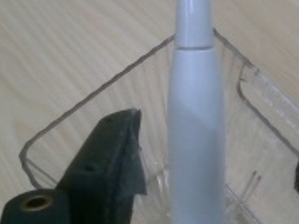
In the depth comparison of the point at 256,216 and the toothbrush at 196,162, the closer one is the toothbrush at 196,162.
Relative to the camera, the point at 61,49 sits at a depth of 30 cm.
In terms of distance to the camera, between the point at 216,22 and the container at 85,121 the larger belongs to the point at 216,22.
